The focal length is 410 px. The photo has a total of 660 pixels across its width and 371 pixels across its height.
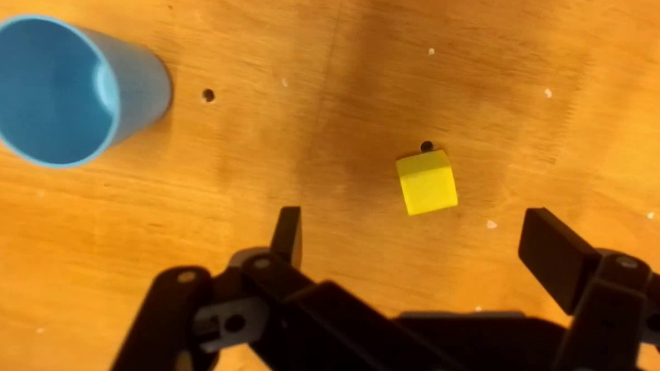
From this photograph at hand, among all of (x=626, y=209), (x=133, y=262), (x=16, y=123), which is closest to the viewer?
(x=16, y=123)

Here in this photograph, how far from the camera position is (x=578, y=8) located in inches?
9.84

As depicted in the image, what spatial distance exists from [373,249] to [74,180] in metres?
0.23

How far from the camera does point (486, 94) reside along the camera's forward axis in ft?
0.88

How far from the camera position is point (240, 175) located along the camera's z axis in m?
0.30

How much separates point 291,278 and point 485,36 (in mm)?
223

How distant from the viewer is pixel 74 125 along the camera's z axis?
10.23 inches

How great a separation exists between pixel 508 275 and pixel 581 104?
129 mm

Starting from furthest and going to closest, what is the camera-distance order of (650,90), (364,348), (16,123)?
1. (650,90)
2. (16,123)
3. (364,348)

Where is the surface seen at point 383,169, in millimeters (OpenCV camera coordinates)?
(38, -12, 288)

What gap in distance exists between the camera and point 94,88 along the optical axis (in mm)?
283

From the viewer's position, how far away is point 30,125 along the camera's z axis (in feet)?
0.77

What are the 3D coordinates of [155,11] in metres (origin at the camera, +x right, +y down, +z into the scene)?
(-0.116, -0.116, 0.279)

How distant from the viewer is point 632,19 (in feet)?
0.81

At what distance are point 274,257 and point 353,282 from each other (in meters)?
0.21

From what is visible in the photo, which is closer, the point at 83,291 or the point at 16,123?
the point at 16,123

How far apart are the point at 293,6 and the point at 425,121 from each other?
4.52 inches

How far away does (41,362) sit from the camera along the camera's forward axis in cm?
36.6

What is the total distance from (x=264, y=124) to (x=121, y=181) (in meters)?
0.12

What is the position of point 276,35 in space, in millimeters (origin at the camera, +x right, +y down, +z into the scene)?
(-36, -99, 274)

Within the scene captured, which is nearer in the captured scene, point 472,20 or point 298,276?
point 298,276

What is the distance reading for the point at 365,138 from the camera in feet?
0.93
